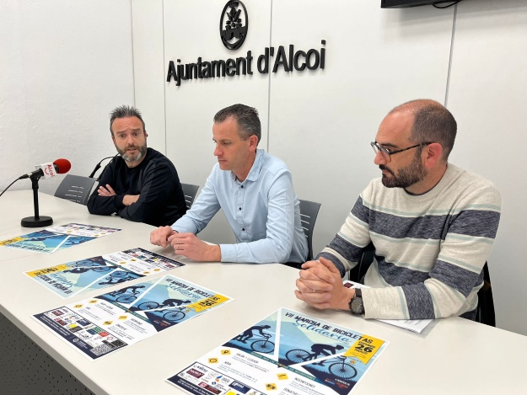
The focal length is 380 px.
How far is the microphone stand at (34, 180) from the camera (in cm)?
223.8
